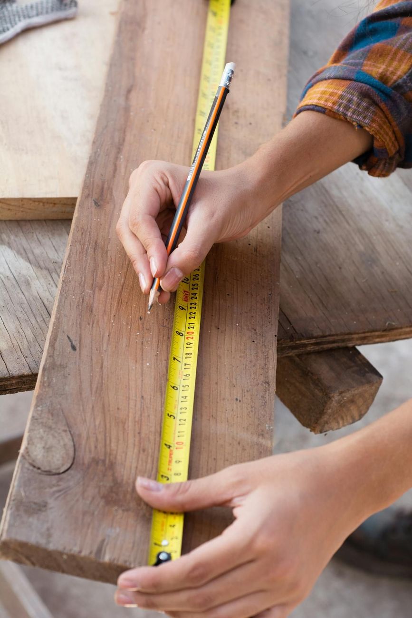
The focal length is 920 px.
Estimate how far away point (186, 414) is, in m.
0.594
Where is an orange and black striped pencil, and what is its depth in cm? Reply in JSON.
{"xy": [195, 170], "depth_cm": 65.7}
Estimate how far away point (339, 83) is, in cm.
71.5
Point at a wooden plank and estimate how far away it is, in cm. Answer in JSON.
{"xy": [327, 387], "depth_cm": 68.8}
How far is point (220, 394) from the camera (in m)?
0.610
